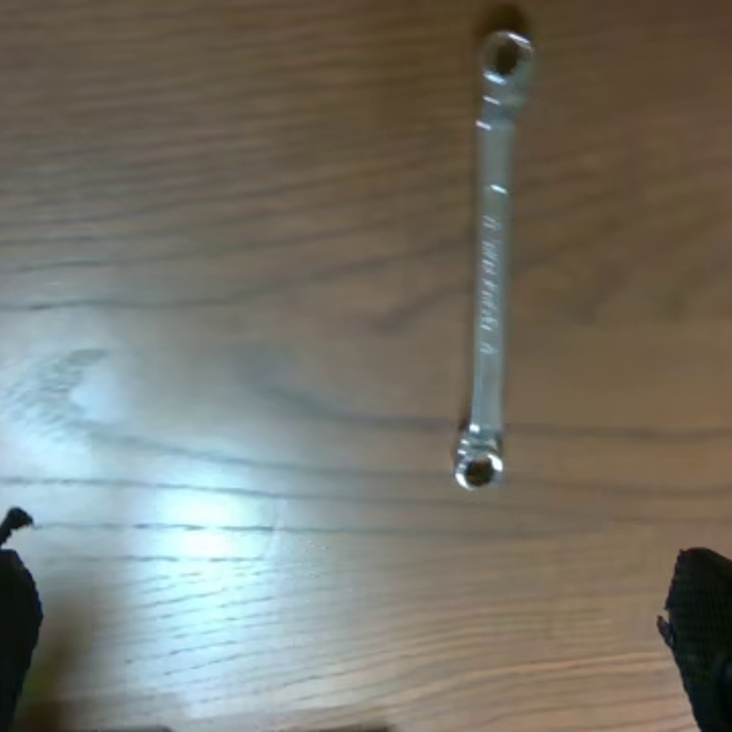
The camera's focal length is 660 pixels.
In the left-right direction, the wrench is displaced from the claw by 2.0 in to the right.
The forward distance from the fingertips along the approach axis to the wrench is 6.4 in.
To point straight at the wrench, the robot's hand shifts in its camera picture up.
